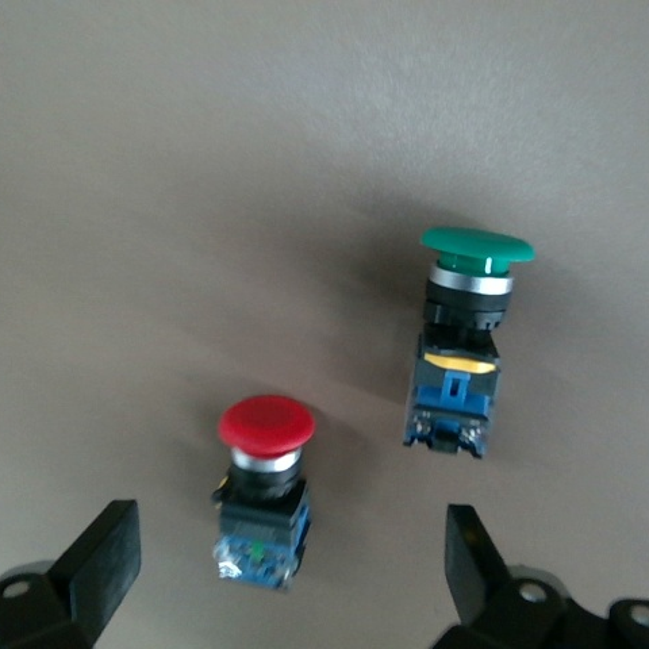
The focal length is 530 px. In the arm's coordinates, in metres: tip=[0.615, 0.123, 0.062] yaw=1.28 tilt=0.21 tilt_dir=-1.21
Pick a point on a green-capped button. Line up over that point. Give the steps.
Green-capped button: at (471, 325)
Where the gripper would land: (333, 422)
Gap right in the picture ≈ 0.054 m
Gap up in the picture ≈ 0.055 m
Picture right, in the arm's axes = (cos(yaw), sin(yaw)) = (cos(1.28), sin(1.28)) = (0.287, 0.958)
Picture up, in the arm's axes = (-sin(yaw), cos(yaw)) = (-0.958, 0.287)
Move = gap right × picture right + gap up × picture up = 0.054 × (0.287, 0.958) + 0.055 × (-0.958, 0.287) = (-0.037, 0.068) m
Target = tip + move = (0.615, 0.123) + (-0.037, 0.068) = (0.578, 0.191) m
Length of the move = √((-0.037)² + 0.068²) = 0.077 m
Already lined up (within 0.02 m)? 0.077 ≥ 0.02, so no
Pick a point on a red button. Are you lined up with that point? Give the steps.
Red button: at (264, 476)
Where the gripper would land: (333, 422)
Gap right in the picture ≈ -0.023 m
Gap up in the picture ≈ -0.011 m
Picture right, in the arm's axes = (cos(yaw), sin(yaw)) = (cos(1.28), sin(1.28)) = (0.287, 0.958)
Picture up, in the arm's axes = (-sin(yaw), cos(yaw)) = (-0.958, 0.287)
Move = gap right × picture right + gap up × picture up = -0.023 × (0.287, 0.958) + (-0.011) × (-0.958, 0.287) = (0.004, -0.025) m
Target = tip + move = (0.615, 0.123) + (0.004, -0.025) = (0.619, 0.098) m
Length of the move = √(0.004² + (-0.025)²) = 0.025 m
Lined up (within 0.02 m)? 0.025 ≥ 0.02, so no
